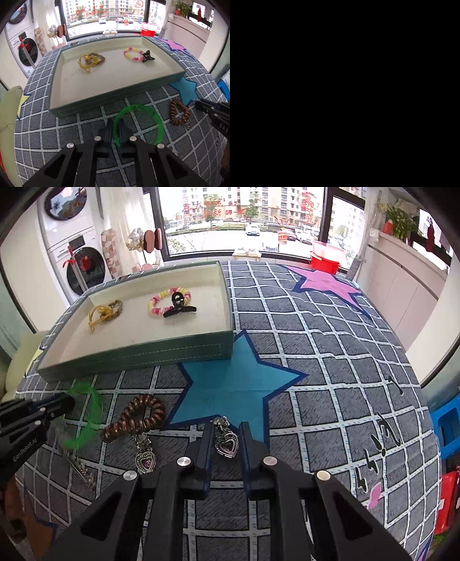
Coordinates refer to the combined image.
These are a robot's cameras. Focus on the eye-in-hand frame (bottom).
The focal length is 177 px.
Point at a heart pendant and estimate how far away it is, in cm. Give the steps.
Position in the image: (227, 446)
Edge pixels: (224, 416), (227, 458)
Span in the image = sqrt((227 - 224)^2 + (458 - 416)^2) = 42 px
Actual span ≈ 3.1 cm
Depth = focal length * actual span / span in the image = 177 * 3.1 / 42 = 13.1 cm
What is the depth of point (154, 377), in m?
0.166
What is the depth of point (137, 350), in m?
0.149
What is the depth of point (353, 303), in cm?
24.8
